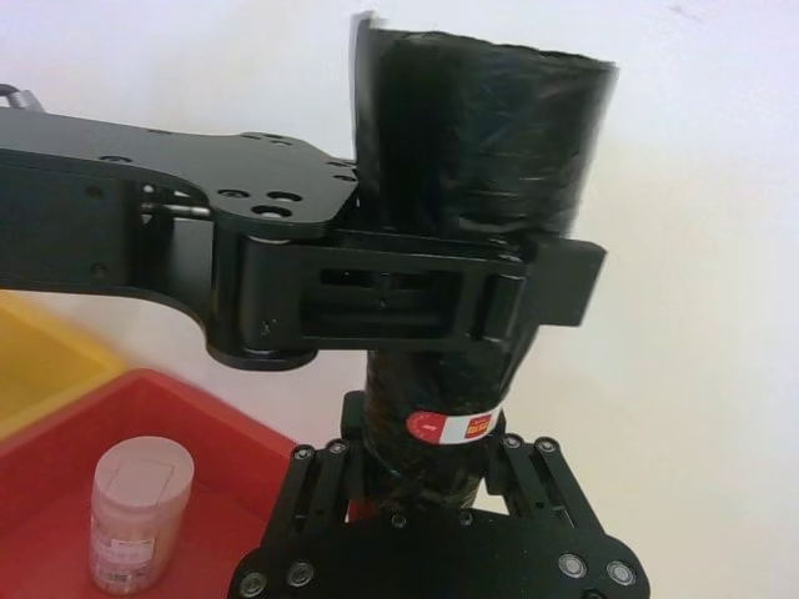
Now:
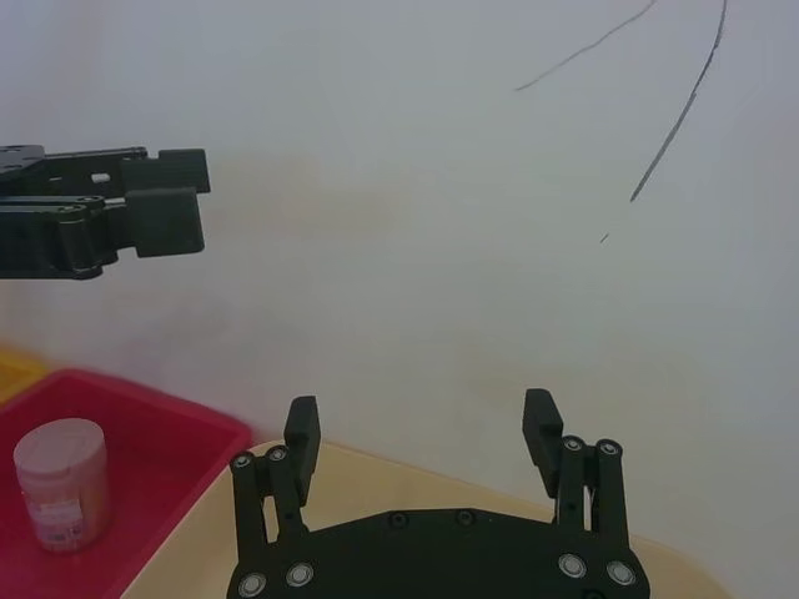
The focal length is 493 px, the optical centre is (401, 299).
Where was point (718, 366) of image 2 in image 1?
out of view
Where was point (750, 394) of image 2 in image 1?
out of view
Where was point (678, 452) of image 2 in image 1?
out of view
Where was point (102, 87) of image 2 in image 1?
[282, 72]
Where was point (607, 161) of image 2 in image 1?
out of view
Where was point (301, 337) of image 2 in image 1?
hidden
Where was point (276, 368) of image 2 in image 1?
hidden
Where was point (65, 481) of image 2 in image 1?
[147, 518]
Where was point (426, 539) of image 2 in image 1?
on the gripper
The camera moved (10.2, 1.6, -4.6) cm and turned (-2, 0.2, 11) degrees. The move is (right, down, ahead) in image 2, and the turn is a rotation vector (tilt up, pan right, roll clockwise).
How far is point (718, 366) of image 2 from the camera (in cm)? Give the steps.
In image 1: out of view, so can't triangulate
Depth by eye ≈ 28.9 cm
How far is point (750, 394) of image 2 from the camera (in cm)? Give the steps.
In image 1: out of view, so can't triangulate
Depth by eye ≈ 29.0 cm
